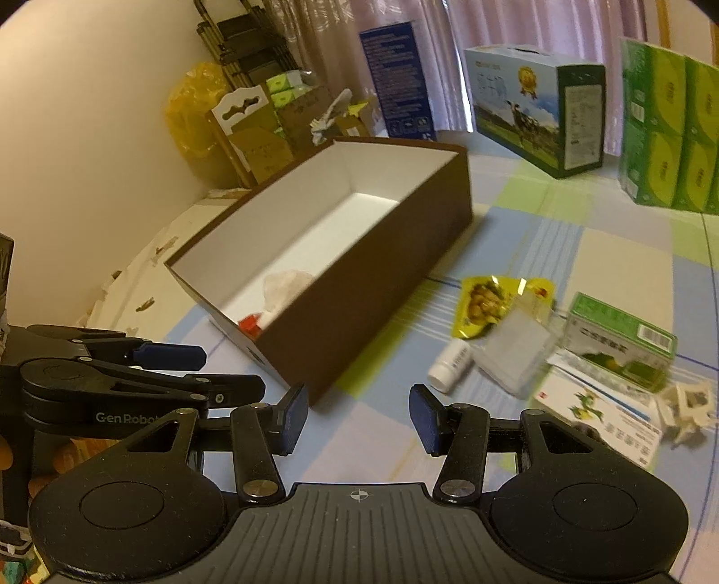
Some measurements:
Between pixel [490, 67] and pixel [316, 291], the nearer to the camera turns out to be pixel [316, 291].
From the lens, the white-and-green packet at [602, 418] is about 21.1 centimetres away.
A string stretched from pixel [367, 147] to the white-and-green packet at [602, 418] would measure 46.9 centimetres.
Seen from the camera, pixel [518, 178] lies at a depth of 49.2 centimetres.
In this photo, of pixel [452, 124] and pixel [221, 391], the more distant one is pixel [452, 124].
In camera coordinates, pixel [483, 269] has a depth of 38.8 centimetres.
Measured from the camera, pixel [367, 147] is 47.7 centimetres away.
